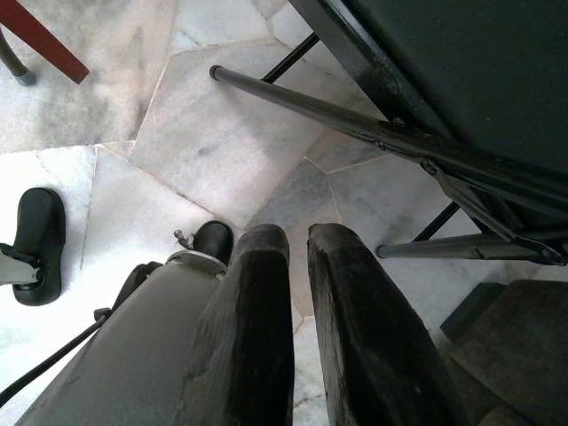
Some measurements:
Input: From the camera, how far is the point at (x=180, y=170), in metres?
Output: 0.63 metres
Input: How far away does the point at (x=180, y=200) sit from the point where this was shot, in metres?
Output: 0.63 metres
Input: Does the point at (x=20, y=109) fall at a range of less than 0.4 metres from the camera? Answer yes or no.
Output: no
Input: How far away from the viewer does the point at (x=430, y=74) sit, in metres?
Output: 0.23 metres
